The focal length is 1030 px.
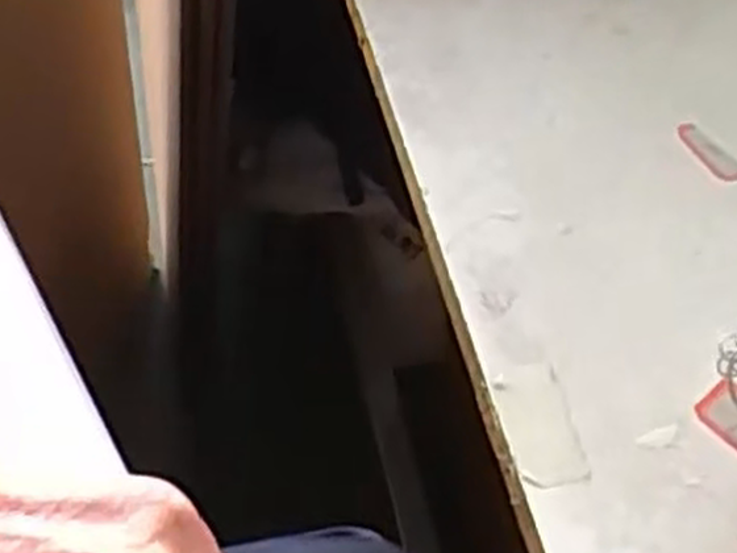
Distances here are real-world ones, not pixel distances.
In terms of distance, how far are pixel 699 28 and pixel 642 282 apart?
167 mm

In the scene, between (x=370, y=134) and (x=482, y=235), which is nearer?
(x=482, y=235)

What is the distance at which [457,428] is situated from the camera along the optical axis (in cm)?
107.7

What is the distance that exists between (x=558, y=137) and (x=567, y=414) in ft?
0.449

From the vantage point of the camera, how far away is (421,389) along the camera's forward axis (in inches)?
42.68

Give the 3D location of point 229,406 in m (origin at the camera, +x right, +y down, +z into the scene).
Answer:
(-0.151, 0.139, 1.158)

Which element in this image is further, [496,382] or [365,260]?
[365,260]

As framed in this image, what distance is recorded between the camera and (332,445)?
1140 millimetres

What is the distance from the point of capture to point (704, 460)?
351 mm

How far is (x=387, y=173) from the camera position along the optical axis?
97.4 centimetres

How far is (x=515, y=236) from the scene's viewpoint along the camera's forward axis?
407 mm

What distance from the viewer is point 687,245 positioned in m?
0.410

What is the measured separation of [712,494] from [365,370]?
767 mm

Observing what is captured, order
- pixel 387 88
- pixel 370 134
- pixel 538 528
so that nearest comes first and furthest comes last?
1. pixel 538 528
2. pixel 387 88
3. pixel 370 134

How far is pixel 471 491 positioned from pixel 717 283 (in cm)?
71.5

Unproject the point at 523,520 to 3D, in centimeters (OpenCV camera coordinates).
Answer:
(5.1, 7.9, 34.5)

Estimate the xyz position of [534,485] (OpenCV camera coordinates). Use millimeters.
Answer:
(55, 67, 345)

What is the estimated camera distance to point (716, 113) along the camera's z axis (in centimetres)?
46.3

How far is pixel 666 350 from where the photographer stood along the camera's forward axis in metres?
0.376

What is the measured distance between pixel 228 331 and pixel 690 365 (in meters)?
0.803

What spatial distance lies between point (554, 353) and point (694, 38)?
0.666 ft

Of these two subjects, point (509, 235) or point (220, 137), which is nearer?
point (509, 235)

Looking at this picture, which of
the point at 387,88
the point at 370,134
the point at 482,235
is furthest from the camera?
the point at 370,134
